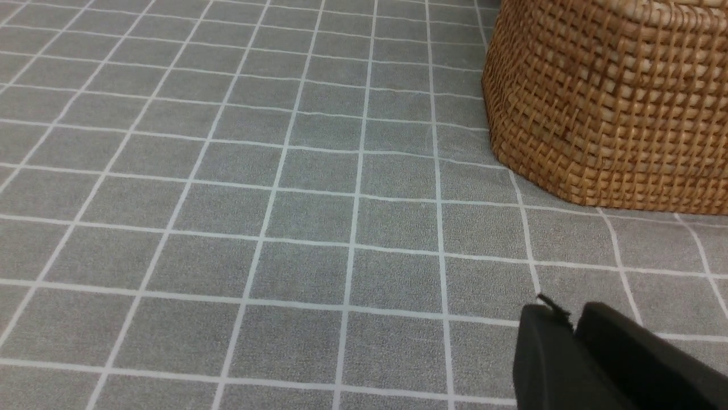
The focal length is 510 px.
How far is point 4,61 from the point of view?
38.2cm

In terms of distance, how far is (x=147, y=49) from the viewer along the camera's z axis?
0.409m

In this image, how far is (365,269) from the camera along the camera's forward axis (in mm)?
265

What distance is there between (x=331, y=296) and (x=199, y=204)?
9.8cm

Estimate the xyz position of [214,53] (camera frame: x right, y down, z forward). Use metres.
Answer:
(-0.122, -0.126, 0.412)

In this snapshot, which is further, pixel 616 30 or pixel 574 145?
pixel 574 145

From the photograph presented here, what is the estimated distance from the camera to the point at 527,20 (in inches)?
11.68

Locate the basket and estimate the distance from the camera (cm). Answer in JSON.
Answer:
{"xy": [609, 109], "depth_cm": 26.8}

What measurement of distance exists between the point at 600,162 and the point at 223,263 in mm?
211

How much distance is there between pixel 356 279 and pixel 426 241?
0.156 feet

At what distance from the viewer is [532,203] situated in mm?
311

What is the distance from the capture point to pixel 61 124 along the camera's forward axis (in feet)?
1.092

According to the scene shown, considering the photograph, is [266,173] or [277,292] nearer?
[277,292]

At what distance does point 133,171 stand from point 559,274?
0.816 ft

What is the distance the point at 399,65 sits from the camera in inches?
16.54

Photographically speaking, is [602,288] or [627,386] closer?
[627,386]

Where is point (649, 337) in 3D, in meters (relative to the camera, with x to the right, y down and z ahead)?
(0.053, 0.024, 0.097)

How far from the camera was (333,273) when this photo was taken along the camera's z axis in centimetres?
26.2
